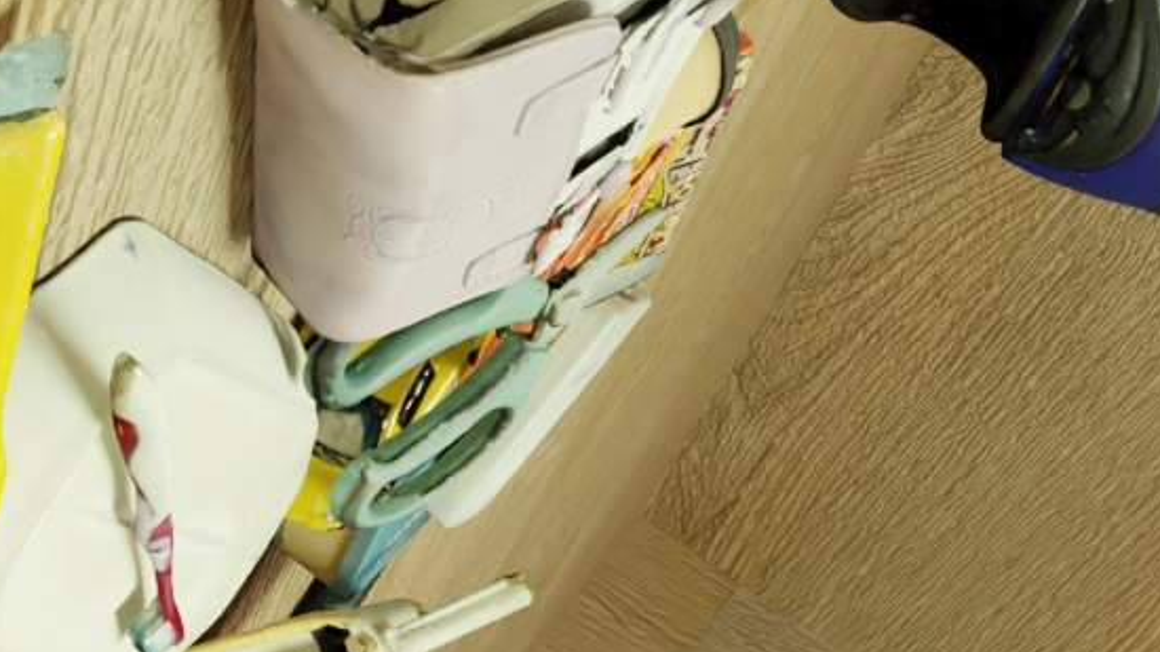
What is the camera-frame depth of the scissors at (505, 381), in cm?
69.7
